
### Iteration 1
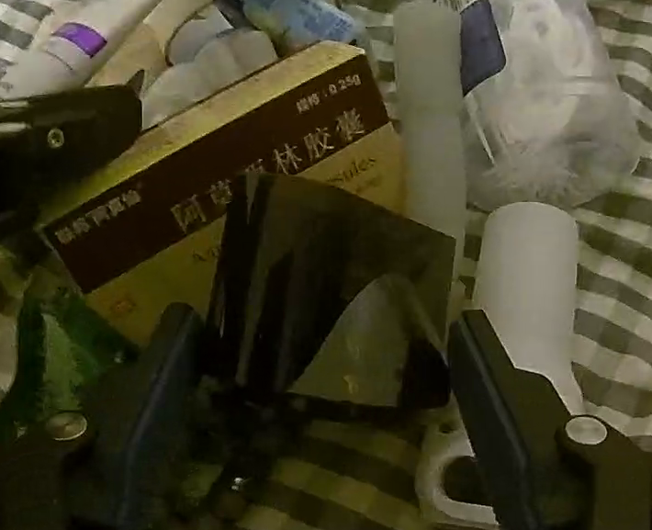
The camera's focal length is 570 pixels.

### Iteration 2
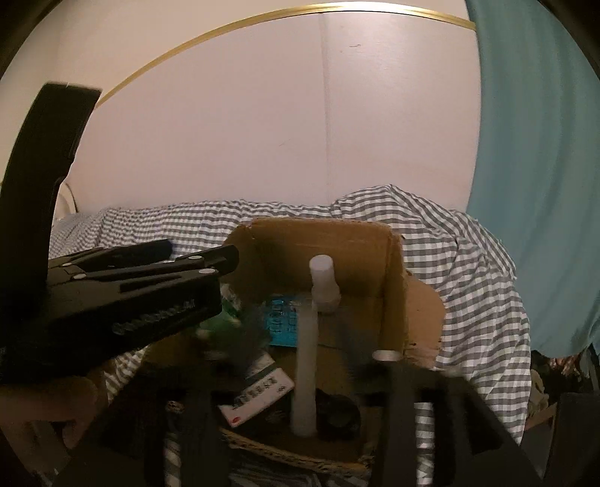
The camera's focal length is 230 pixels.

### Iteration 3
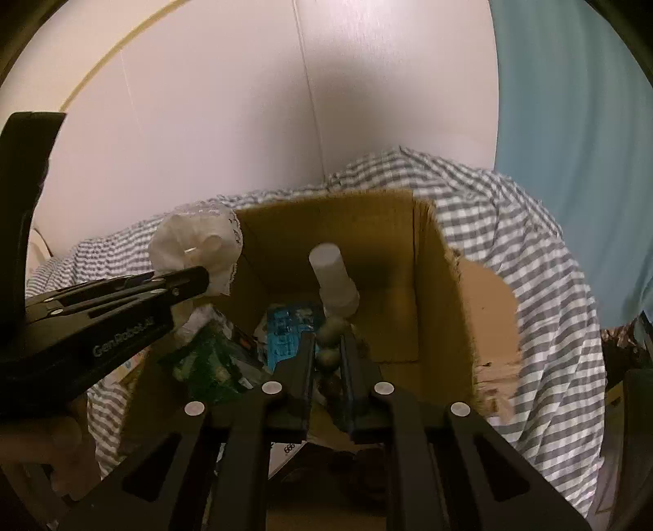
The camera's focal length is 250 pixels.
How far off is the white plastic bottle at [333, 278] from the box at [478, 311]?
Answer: 156 mm
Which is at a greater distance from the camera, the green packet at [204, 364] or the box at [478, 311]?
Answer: the green packet
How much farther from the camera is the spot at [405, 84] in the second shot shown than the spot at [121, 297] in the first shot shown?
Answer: 184 mm
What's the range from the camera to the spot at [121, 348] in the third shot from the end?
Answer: 142 mm
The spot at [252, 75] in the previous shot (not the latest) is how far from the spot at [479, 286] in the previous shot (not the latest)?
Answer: 575 mm
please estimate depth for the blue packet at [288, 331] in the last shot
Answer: 291 mm
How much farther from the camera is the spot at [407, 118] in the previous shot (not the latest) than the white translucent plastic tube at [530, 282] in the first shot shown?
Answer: 214 mm
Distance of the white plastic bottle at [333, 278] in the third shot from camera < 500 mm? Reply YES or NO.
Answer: YES
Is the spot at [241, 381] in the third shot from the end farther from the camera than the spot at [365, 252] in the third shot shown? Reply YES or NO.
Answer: NO
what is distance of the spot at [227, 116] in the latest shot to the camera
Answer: 363 mm
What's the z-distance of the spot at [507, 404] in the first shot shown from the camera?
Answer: 88 mm
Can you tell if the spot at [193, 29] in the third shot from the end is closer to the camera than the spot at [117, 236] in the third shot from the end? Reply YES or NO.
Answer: NO
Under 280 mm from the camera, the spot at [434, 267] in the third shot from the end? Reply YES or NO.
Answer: YES
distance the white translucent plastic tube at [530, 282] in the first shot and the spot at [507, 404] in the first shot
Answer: 69 mm
